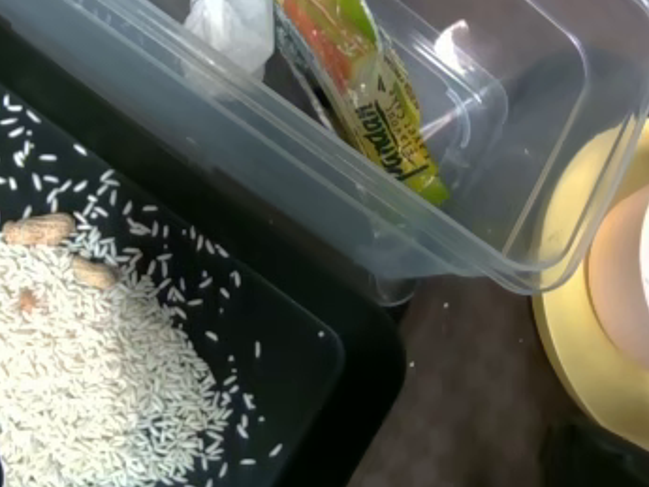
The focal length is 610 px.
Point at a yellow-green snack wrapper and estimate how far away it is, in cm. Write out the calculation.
Pixel: (333, 46)
Opposite edges: (314, 103), (401, 62)
Span in the image = √((401 − 314)² + (103 − 62)²) = 96 px
Physical span ≈ 4.5 cm
Depth = focal length × physical span / span in the image = 610 × 4.5 / 96 = 28.6 cm
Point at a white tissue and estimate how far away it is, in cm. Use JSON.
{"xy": [230, 19], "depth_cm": 25.4}
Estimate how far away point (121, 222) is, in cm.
26.0
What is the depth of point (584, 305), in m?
0.313
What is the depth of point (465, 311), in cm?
29.9
